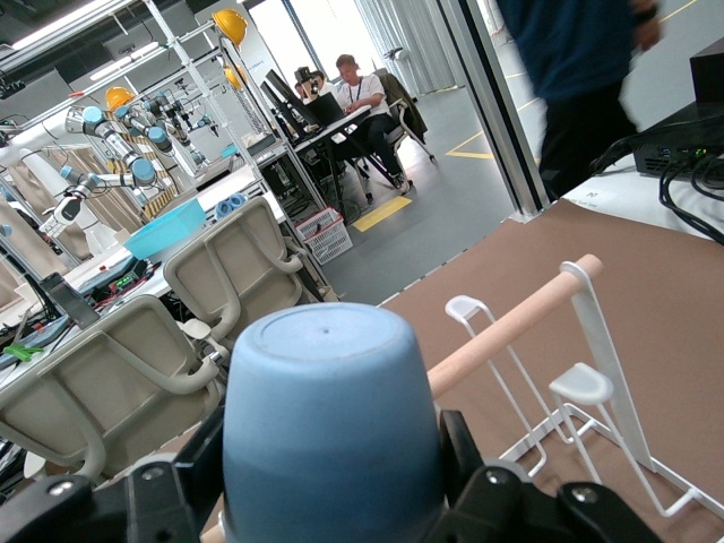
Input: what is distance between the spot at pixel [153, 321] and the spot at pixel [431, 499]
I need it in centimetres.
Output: It's about 117.5 centimetres.
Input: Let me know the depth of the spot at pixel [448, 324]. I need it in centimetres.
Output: Its depth is about 54.7 centimetres.
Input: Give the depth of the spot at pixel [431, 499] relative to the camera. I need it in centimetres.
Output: About 12.0 centimetres from the camera.
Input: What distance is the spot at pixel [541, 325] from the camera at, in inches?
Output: Close to 18.4 inches.
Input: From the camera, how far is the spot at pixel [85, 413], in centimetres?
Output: Roughly 105.2 centimetres.
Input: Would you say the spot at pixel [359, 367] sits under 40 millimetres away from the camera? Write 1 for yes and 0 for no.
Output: 0
